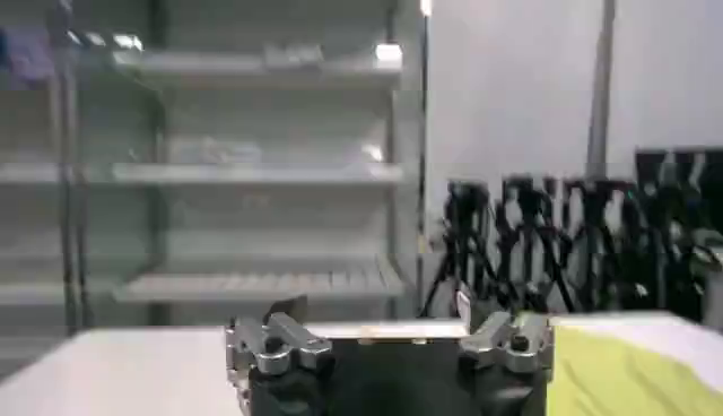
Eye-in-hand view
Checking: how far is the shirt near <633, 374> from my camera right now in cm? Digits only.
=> 54
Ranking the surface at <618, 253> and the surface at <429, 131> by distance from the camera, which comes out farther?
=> surface at <429, 131>
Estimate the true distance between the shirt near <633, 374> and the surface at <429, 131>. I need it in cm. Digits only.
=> 135
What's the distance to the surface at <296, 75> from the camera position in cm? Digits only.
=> 120
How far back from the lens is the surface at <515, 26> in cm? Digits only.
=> 175
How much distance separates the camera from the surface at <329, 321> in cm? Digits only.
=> 148
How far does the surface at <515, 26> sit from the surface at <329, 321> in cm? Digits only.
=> 159
